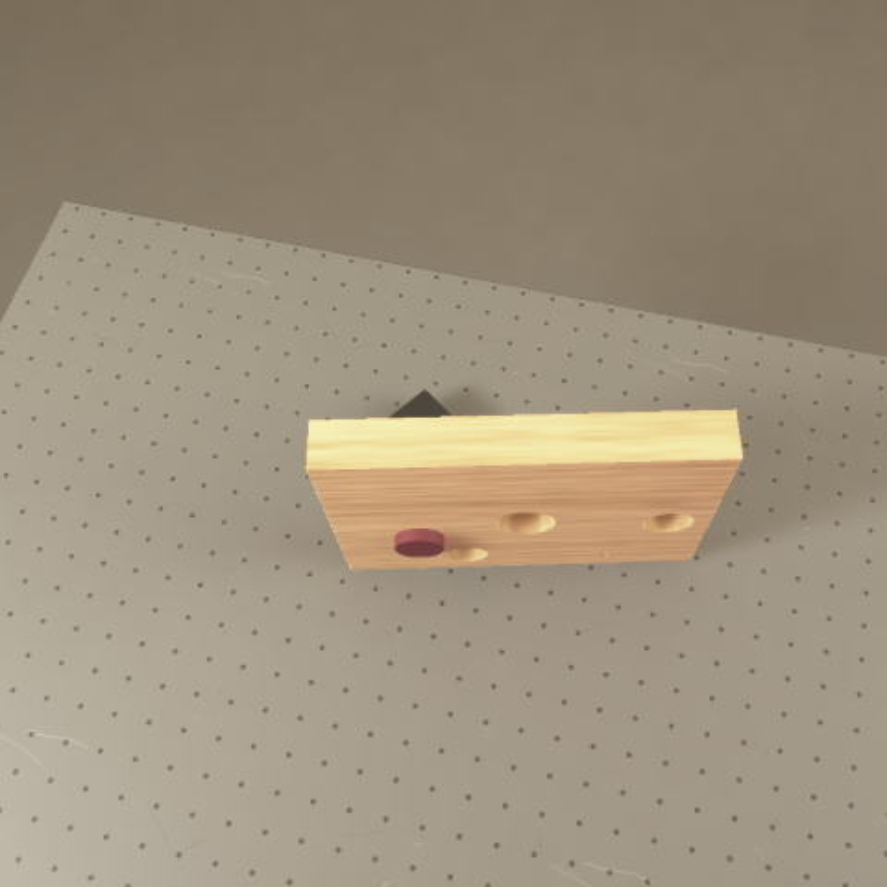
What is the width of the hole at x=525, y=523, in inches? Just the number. 1.2
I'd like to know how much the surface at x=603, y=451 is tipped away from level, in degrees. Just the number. 1
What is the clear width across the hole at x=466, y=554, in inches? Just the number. 0.9
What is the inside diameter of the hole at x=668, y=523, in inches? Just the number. 1.1
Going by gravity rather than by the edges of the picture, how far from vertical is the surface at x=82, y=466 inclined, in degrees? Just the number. 90
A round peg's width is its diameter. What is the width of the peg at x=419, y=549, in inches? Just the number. 1.0
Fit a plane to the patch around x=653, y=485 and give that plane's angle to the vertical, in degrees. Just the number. 0
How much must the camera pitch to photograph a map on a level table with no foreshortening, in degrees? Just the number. 26
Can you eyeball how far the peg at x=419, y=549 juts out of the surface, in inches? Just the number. 0.3
